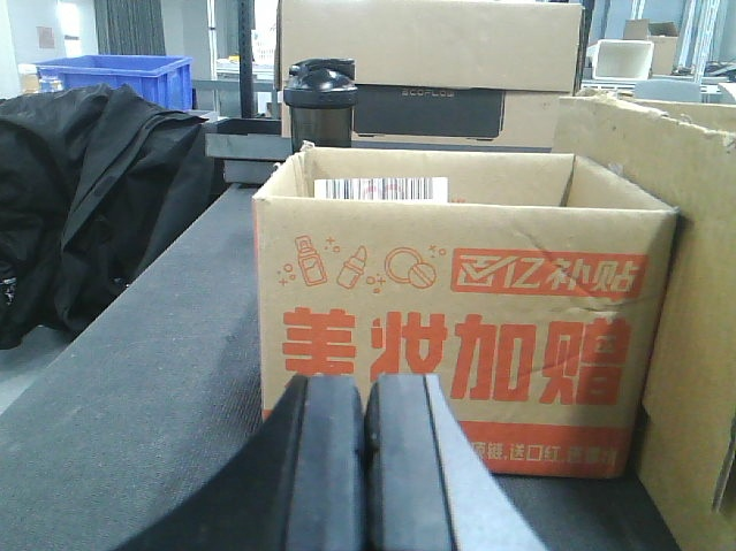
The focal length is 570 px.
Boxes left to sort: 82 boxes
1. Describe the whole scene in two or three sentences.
An open cardboard box with orange Chinese lettering and cosmetics drawings sits on a dark surface in front of a gripper. Dark fabric is bunched up on the left, and a dark lidded container stands behind the box. More cardboard boxes and a blue plastic bin are visible in the background.
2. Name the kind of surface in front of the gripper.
A dark gray tabletop
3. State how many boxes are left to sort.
82 boxes
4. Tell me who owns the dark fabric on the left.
I can't tell who owns it from the photo.
5. Of the black jacket at [80, 207] and the spot at pixel [377, 275], which sits deeper in the scene?
The black jacket at [80, 207].
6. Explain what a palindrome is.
A palindrome is a word or phrase that reads the same forwards and backwards, such as "level".
